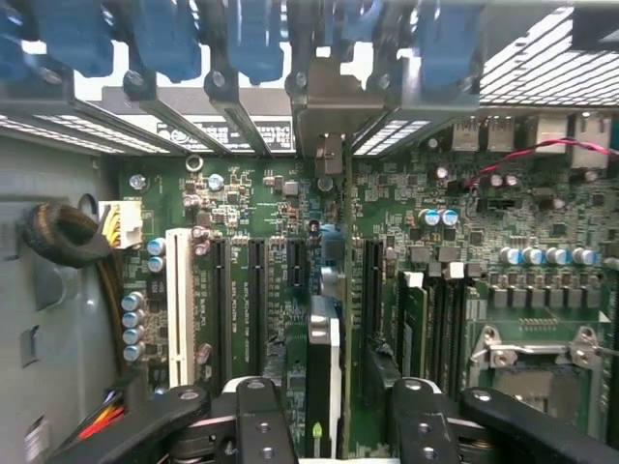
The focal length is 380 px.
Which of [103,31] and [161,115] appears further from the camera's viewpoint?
[161,115]

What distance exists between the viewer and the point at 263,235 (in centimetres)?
20.7

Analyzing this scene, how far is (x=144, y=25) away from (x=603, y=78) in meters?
0.148

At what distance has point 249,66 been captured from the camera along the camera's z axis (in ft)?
0.279

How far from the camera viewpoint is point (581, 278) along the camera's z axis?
0.691 feet

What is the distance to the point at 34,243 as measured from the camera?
0.140 metres

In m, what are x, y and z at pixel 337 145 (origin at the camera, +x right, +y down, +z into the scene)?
(0.010, -0.033, 0.138)

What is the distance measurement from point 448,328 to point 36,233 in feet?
0.653

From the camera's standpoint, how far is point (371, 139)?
5.67 inches

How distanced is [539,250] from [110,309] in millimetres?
230

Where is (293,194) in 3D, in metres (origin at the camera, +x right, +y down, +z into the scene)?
(-0.008, -0.022, 0.203)

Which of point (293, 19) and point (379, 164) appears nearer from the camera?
point (293, 19)

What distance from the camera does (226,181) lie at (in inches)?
8.03

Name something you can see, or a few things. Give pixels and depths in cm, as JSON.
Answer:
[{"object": "gpu", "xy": [326, 362], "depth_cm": 13.6}]

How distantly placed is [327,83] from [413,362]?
0.488 feet

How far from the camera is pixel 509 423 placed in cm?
8.5

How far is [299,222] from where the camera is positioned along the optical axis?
206 mm

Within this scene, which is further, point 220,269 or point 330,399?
point 220,269
